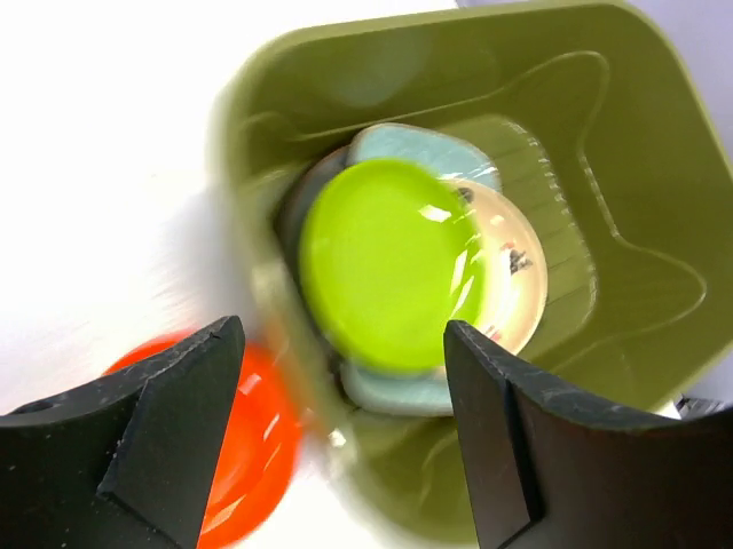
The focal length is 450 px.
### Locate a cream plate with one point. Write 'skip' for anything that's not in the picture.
column 511, row 268

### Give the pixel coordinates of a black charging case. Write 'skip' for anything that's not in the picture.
skip

